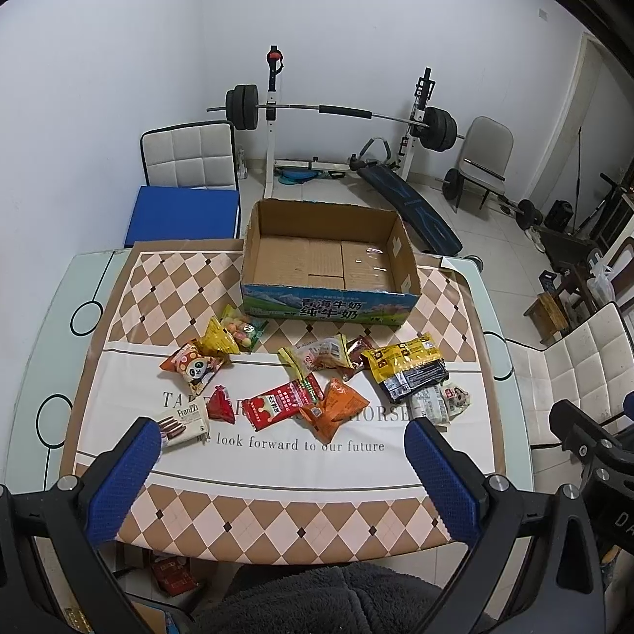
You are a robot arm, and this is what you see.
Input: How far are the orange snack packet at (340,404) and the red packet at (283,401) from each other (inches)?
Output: 3.7 inches
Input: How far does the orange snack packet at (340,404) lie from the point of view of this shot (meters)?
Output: 0.460 meters
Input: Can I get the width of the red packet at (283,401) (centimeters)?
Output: 5.3 centimeters
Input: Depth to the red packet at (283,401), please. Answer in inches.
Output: 19.2 inches
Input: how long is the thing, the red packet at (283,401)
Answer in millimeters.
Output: 132 millimeters
